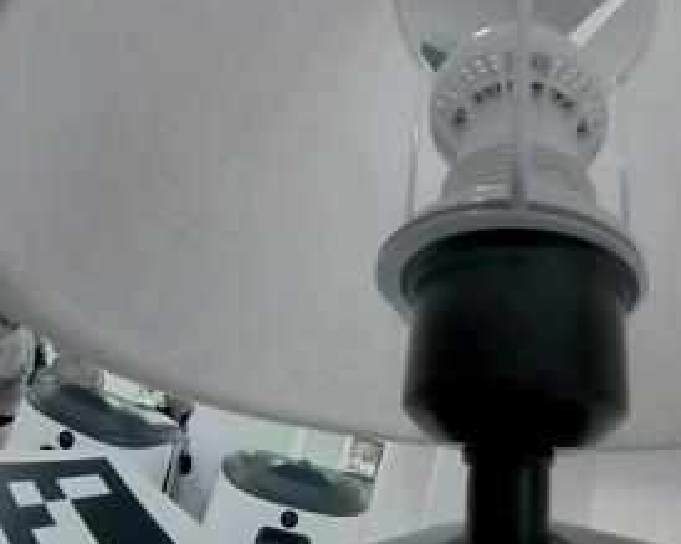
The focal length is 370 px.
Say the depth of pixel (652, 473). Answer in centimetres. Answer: 30.4cm
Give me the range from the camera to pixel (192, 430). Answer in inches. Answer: 69.8in
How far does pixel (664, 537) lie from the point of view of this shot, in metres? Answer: 0.243m
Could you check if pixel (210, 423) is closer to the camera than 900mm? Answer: no
